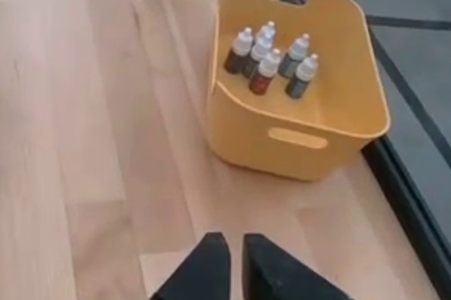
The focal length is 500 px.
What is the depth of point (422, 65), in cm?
220.4
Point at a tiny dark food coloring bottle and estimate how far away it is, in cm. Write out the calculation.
Position in the image: (237, 56)
Endpoints: (231, 72), (250, 28)
Size in the image = √((250 − 231)² + (72 − 28)²) = 48 px
Actual size ≈ 4.6 cm
Distance = focal length × actual size ÷ size in the image = 500 × 4.6 ÷ 48 = 47.9 cm
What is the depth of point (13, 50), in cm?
45.5
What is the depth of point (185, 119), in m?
0.46
